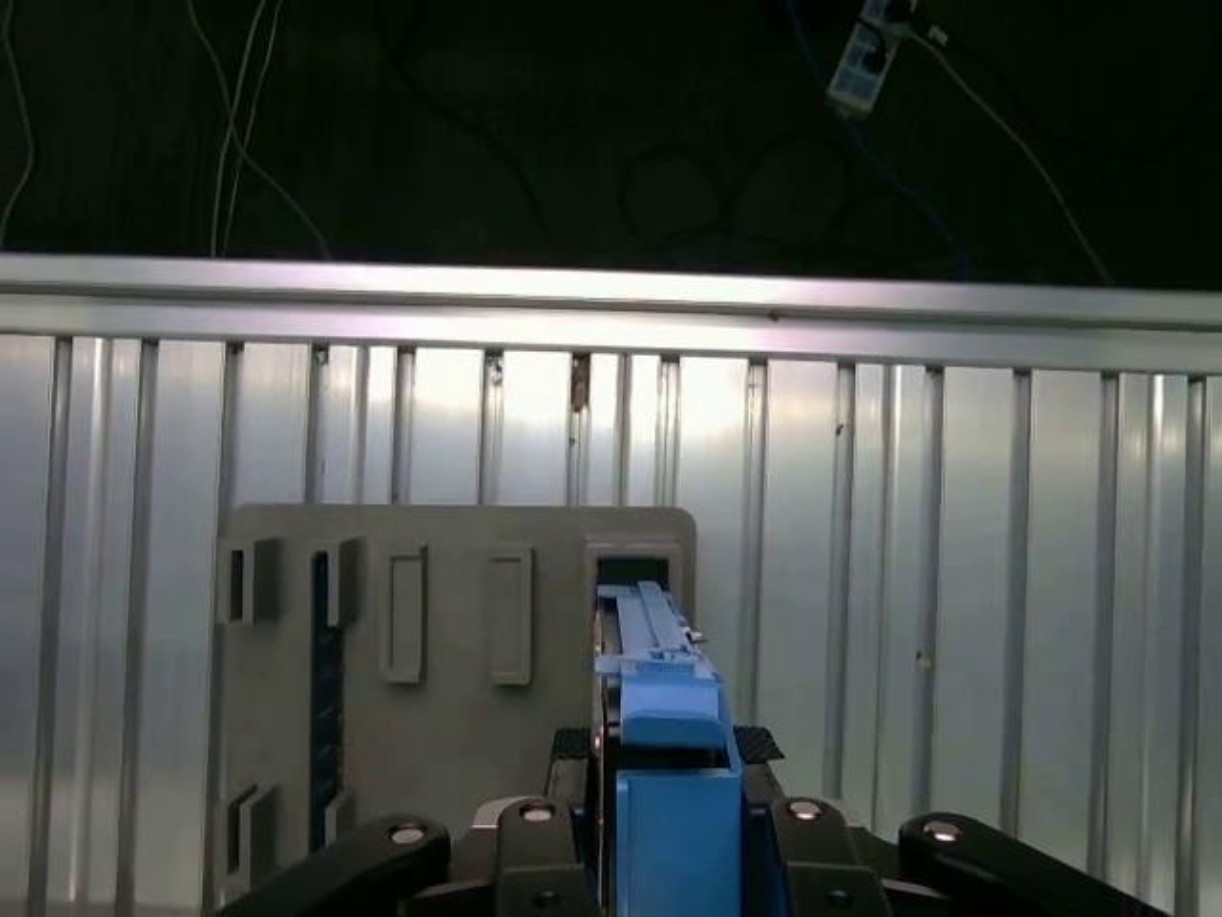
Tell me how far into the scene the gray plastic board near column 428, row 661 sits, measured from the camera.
Somewhere near 331 mm.

